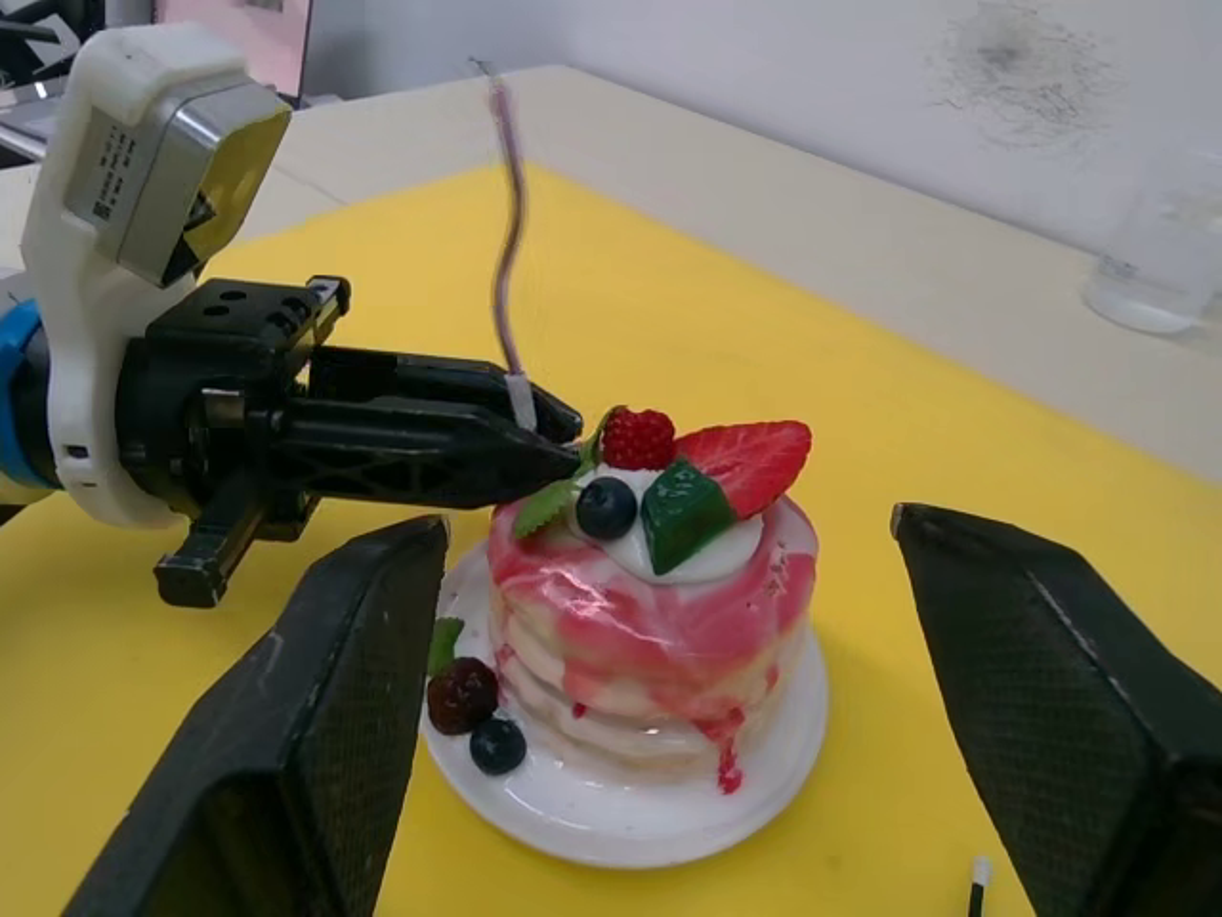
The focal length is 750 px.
### Not the length, the width: how wide is the cake? Tell me briefly.
2.9 in or so.

